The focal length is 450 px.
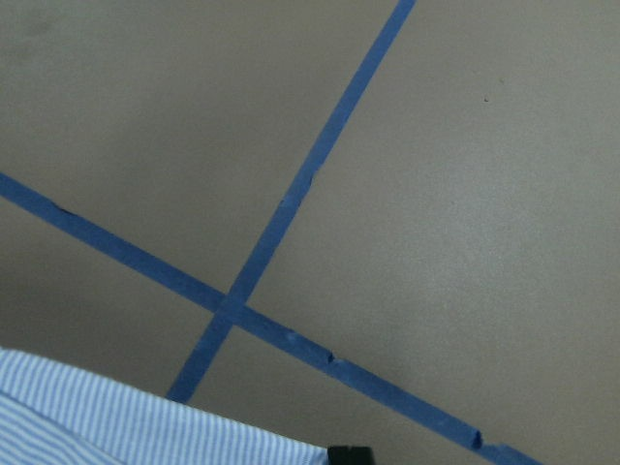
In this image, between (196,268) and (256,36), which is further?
(256,36)

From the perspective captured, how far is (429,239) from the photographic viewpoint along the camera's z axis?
23.4cm

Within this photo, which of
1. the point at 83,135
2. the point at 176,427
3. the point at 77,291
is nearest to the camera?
the point at 176,427

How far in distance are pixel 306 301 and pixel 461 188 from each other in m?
0.109

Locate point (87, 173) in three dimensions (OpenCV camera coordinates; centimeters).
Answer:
(-11.1, -2.8, 22.3)

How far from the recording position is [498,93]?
28.0 centimetres

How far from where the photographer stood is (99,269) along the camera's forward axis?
206 millimetres

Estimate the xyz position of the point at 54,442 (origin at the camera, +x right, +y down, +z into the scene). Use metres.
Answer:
(-0.093, 0.077, 0.162)

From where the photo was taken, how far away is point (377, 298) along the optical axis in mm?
218

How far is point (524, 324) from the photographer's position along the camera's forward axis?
22.2 cm

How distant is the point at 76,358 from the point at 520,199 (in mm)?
237

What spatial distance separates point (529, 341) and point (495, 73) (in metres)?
0.169

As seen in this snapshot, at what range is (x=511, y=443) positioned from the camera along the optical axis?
0.199 metres

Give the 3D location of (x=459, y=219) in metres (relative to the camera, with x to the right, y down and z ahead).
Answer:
(0.080, -0.006, 0.241)

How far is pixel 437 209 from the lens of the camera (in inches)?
9.53

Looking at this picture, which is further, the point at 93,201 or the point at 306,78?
the point at 306,78

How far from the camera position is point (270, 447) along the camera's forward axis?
15.7 centimetres

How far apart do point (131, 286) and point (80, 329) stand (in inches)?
1.07

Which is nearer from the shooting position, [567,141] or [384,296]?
[384,296]

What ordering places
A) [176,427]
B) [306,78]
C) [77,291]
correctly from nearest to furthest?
[176,427] < [77,291] < [306,78]

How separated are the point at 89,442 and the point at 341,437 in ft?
0.324

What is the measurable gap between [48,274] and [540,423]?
233 mm

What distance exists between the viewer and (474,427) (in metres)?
0.200
